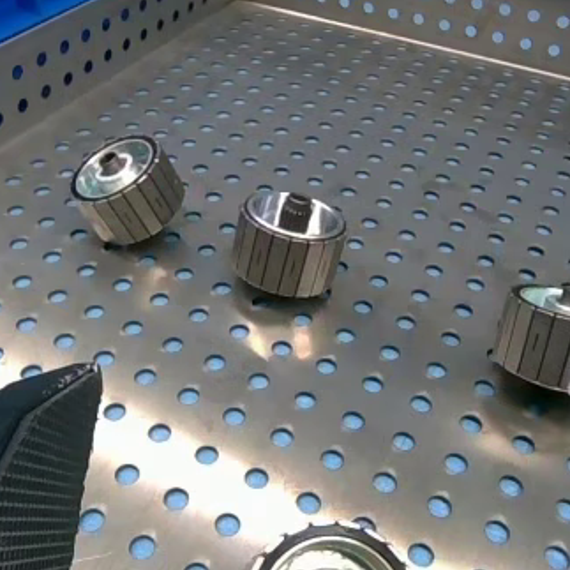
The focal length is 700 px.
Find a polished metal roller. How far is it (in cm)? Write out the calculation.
Position in the image: (127, 189)
Opposite edges: (83, 216), (172, 165)
Size in pixels = sqrt((172 - 83)^2 + (216 - 165)^2) = 103 px
Actual size ≈ 3.8 cm
Distance = focal length * actual size / size in pixels = 700 * 3.8 / 103 = 25.8 cm
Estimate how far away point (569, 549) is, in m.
0.185
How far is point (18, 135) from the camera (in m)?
0.322
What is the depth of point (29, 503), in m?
0.074
